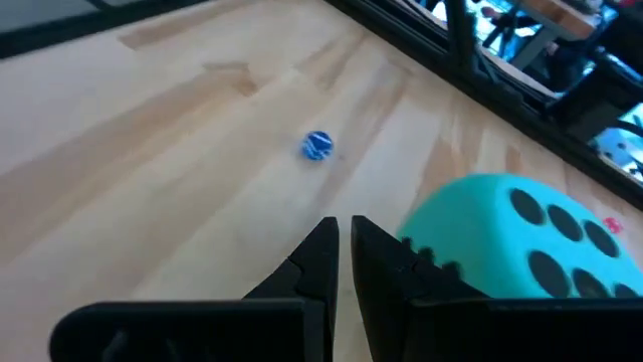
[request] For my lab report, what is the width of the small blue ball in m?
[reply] approximately 0.021 m
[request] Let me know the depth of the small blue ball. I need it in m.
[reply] approximately 0.211 m
